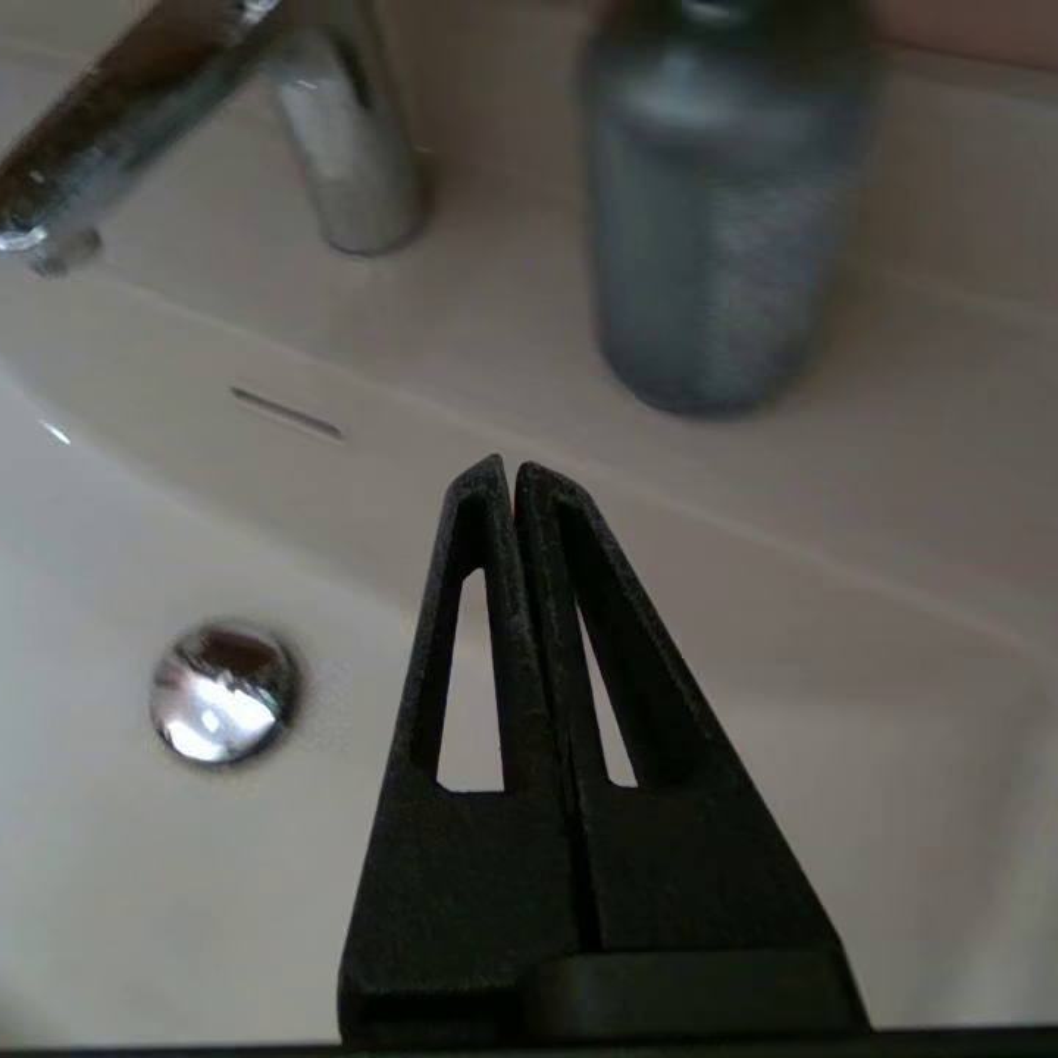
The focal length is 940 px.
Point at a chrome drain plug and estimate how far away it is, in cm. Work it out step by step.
Location: (228, 678)
Edges: (168, 747), (277, 638)
Size in the image = √((277 − 168)² + (747 − 638)²) = 154 px
True size ≈ 6.7 cm
Distance from the camera = focal length × true size ÷ size in the image = 940 × 6.7 ÷ 154 = 40.9 cm
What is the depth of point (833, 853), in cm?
29.1
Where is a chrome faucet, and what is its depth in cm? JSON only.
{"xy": [194, 49], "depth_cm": 27.8}
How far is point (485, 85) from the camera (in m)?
0.351
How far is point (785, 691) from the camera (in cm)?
31.6
